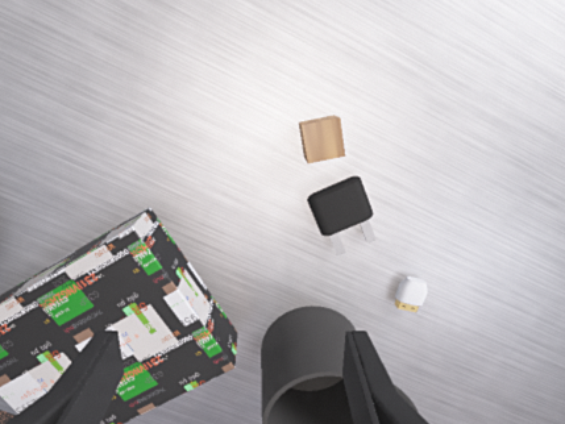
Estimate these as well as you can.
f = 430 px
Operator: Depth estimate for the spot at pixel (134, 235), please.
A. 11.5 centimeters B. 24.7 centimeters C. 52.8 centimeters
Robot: B
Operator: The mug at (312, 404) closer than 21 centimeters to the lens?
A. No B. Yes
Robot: A
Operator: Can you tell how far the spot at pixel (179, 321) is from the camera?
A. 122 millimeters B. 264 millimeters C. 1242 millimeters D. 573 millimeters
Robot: B
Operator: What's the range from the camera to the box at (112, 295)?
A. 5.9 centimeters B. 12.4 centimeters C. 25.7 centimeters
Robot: C
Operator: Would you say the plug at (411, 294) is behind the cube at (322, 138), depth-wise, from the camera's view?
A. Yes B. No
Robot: A
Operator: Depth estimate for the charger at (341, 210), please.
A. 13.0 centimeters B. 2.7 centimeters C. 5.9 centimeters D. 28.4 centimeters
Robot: D
